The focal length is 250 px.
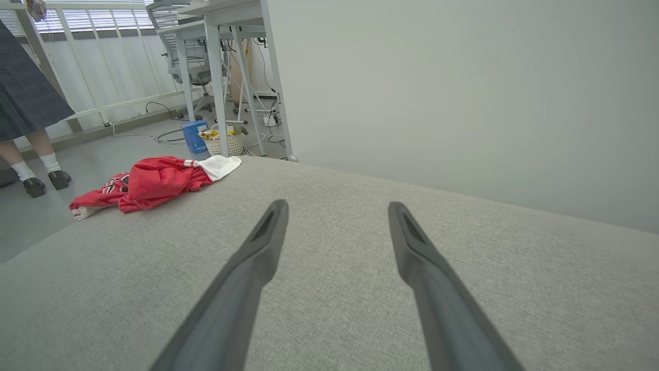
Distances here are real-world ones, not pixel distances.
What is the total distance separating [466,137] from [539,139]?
0.418ft

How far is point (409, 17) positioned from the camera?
49.9 centimetres

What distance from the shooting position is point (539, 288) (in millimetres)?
222

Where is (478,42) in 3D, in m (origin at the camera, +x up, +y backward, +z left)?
(0.260, -0.454, -0.275)

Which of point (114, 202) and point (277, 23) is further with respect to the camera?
point (277, 23)

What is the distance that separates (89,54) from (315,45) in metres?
2.783

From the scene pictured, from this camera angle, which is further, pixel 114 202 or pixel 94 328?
pixel 114 202

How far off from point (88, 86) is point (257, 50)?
1622 mm

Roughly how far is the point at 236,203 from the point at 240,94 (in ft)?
8.360

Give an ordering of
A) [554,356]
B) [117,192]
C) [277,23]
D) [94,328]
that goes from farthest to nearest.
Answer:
[277,23], [117,192], [94,328], [554,356]

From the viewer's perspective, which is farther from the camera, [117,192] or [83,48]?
[83,48]

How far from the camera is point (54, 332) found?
0.240 m

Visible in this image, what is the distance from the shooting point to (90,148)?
2135mm

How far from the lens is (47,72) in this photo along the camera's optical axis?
77.27 inches

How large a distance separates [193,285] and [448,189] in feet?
1.860

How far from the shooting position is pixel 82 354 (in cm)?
21.7

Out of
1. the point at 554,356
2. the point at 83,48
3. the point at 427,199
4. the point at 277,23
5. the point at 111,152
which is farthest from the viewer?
the point at 83,48

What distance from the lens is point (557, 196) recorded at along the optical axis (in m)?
0.491

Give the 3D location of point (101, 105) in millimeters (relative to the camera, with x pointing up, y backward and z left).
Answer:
(765, -2387, 2218)

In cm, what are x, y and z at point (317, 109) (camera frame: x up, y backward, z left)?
(21.9, -73.9, 3.3)

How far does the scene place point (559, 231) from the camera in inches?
11.51

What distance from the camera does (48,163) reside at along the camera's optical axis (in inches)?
54.26

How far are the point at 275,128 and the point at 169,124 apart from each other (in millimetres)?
1264
